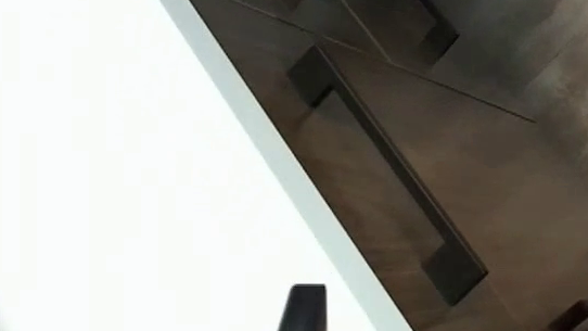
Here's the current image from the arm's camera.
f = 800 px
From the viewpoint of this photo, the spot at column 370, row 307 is 41.9cm away.
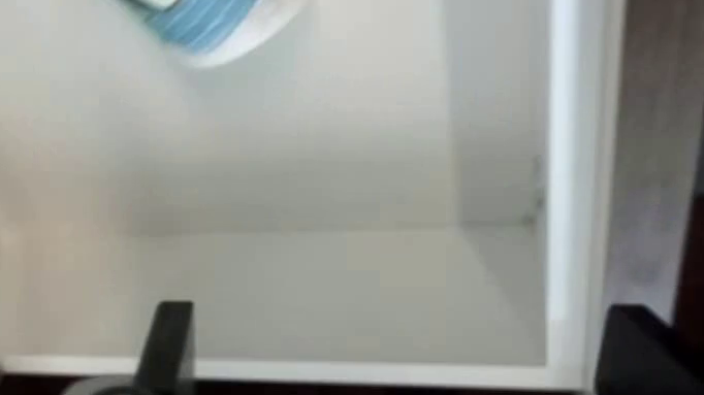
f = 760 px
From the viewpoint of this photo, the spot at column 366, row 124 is 34.1cm away.
